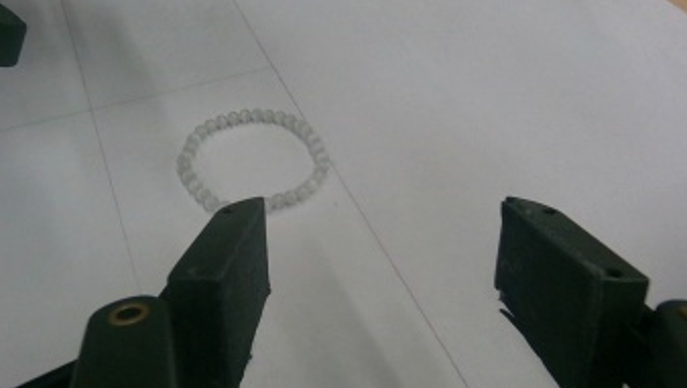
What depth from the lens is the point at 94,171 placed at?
19.0 cm

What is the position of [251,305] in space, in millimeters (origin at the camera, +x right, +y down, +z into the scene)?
(-17, 21, 81)

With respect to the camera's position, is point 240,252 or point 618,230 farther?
point 618,230

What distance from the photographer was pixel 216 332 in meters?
0.069

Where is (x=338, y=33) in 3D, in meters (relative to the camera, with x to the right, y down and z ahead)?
(-0.003, -0.095, 0.263)

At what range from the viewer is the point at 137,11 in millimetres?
257

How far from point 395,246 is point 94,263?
0.117 metres

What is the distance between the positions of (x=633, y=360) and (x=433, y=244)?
118 mm

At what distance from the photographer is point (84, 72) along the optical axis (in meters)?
0.224

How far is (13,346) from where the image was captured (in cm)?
14.6

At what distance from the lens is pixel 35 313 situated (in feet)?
0.501

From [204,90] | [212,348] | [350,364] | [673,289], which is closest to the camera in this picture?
[212,348]

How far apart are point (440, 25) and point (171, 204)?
0.196 m

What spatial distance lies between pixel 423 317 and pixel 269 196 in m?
0.082

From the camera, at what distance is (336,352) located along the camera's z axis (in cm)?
15.5

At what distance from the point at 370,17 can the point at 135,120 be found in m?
0.153

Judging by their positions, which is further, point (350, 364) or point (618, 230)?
point (618, 230)

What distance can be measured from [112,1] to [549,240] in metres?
0.278

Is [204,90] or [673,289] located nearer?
[673,289]

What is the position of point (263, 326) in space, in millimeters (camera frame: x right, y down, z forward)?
(-29, 48, 158)

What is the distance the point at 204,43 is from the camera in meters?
0.246

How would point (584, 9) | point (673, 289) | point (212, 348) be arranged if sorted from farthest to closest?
point (584, 9)
point (673, 289)
point (212, 348)

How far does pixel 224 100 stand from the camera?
0.730 ft
